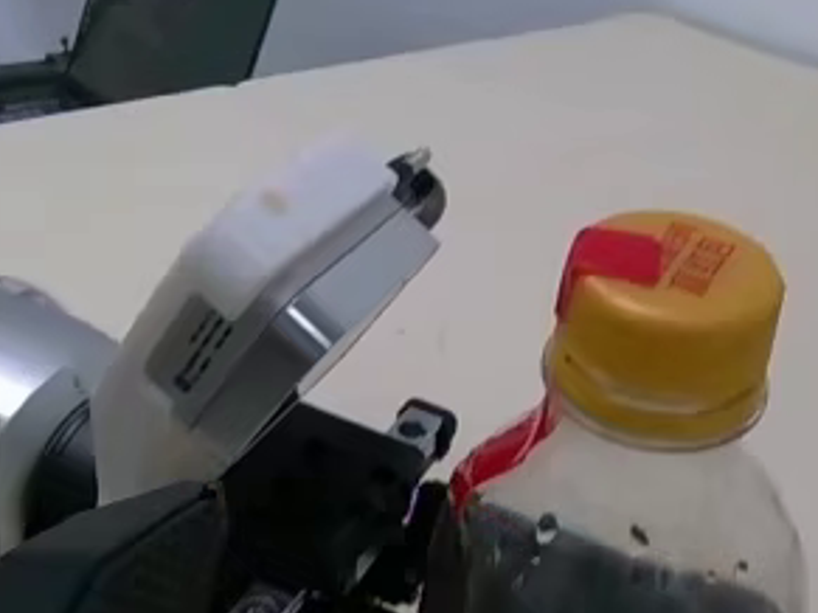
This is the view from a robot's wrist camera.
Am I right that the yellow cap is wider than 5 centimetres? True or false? false
